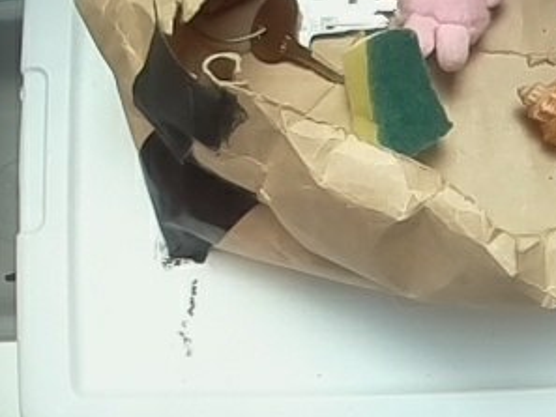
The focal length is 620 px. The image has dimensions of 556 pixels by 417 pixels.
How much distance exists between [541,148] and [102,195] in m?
0.22

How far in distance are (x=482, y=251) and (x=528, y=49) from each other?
165mm

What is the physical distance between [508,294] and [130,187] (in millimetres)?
203

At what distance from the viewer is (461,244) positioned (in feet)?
0.57

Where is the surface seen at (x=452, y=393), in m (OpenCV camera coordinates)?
(0.078, 0.084, 0.269)

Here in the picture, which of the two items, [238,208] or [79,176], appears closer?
[238,208]

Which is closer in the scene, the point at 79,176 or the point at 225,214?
the point at 225,214

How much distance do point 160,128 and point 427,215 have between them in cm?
9.1

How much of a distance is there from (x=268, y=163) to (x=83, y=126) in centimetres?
17.0

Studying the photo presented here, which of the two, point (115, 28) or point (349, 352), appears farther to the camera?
point (349, 352)

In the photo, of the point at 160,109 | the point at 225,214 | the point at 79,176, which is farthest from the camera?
the point at 79,176

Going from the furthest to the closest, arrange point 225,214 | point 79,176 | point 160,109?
point 79,176, point 225,214, point 160,109

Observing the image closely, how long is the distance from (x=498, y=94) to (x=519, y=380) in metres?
0.14

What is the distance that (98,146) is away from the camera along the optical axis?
32.9 cm

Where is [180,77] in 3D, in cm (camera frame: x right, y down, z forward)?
(-2.8, -3.8, 19.0)

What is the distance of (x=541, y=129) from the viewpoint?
11.03 inches

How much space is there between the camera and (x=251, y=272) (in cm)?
29.9

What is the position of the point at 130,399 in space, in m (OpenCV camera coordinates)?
(-0.072, 0.091, 0.298)

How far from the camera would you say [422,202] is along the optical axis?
17.8 centimetres

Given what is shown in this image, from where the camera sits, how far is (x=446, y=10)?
0.923 feet

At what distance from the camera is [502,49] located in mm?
298

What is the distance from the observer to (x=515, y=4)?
0.30m

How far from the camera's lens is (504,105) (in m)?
0.29
